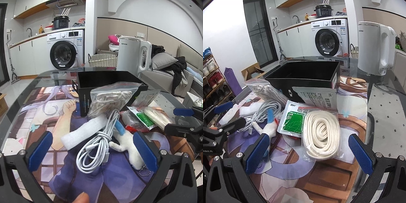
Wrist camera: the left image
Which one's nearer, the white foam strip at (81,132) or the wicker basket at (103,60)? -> white foam strip
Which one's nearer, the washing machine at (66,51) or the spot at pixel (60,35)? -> spot at pixel (60,35)
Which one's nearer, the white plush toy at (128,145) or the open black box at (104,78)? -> white plush toy
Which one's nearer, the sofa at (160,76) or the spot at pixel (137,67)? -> spot at pixel (137,67)
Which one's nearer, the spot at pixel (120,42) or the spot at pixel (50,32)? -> spot at pixel (120,42)
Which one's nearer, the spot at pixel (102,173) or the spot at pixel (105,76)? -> spot at pixel (102,173)
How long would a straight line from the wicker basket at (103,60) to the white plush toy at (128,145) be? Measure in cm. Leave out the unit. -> 112.7
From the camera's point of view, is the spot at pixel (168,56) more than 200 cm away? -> no
